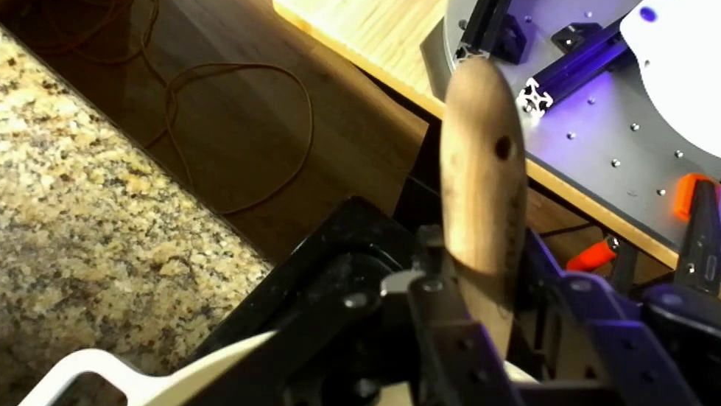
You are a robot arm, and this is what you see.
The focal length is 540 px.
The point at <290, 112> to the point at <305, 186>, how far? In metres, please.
0.21
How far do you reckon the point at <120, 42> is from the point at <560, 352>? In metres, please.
1.57
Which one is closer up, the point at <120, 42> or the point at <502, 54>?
point at <502, 54>
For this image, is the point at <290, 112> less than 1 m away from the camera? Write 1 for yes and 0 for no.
0
